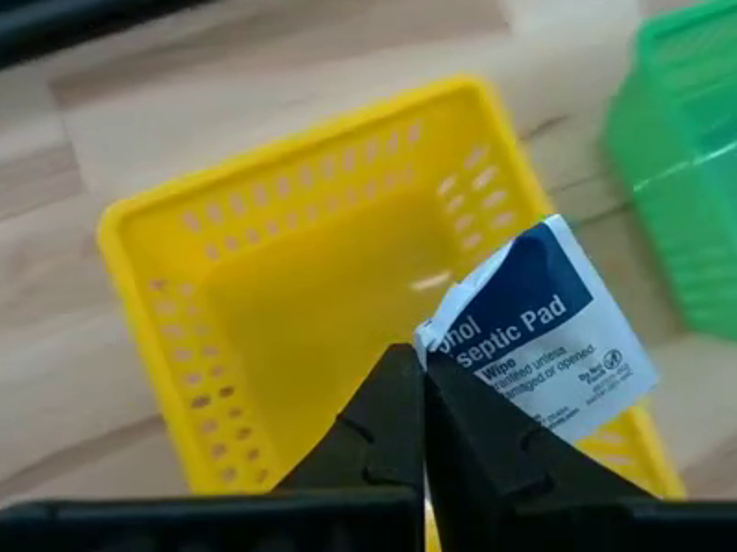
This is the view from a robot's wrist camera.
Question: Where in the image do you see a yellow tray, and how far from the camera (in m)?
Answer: [276, 285], 0.21 m

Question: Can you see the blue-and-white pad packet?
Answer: Yes.

